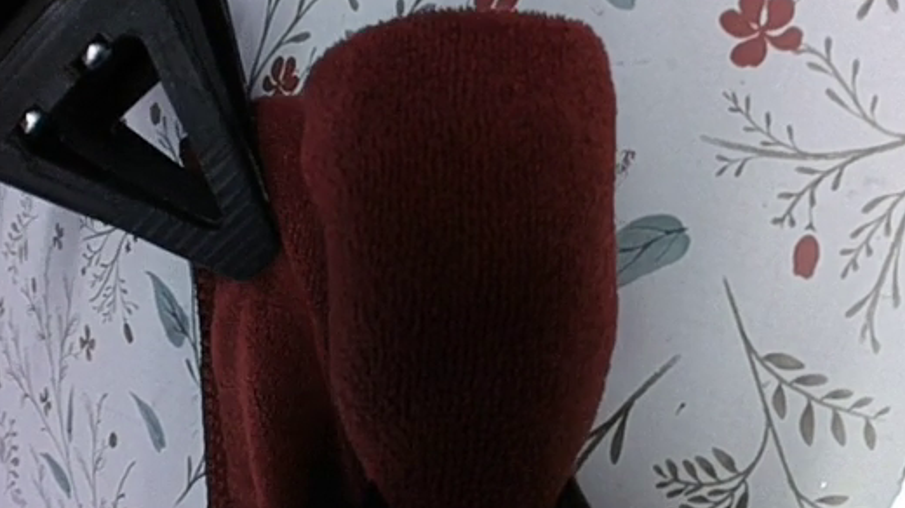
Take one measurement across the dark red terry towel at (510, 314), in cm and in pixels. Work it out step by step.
Real size ≈ 4.1 cm
Opposite edges: (329, 316), (614, 313)
Apparent size = sqrt((614 - 329)^2 + (316 - 313)^2) = 285 px
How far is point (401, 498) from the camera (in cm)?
7.4
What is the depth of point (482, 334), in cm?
7.5
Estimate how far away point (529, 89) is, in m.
0.079
